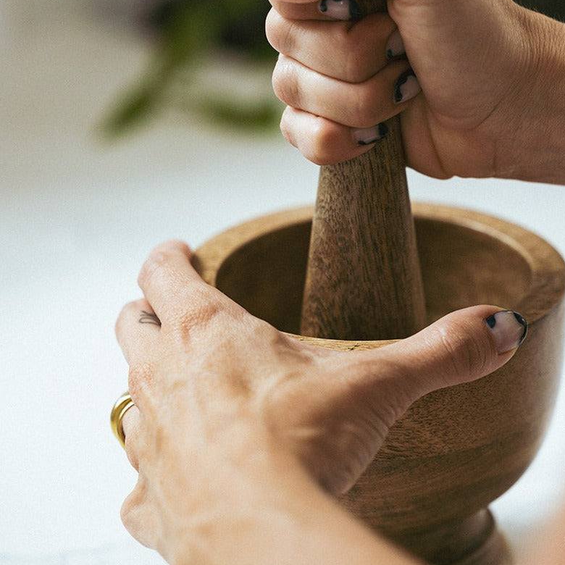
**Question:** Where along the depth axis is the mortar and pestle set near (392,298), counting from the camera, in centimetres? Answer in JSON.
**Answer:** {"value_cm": 53.7}

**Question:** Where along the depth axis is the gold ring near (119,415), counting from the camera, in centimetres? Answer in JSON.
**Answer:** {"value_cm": 48.0}

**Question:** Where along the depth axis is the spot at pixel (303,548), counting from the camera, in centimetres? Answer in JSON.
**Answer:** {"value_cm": 39.0}

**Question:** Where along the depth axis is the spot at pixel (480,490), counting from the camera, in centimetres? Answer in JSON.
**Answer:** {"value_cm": 50.3}

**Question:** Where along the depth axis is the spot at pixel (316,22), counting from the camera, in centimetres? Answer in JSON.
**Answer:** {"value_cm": 51.7}

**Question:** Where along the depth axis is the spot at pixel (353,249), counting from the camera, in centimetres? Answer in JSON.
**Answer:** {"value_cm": 53.2}

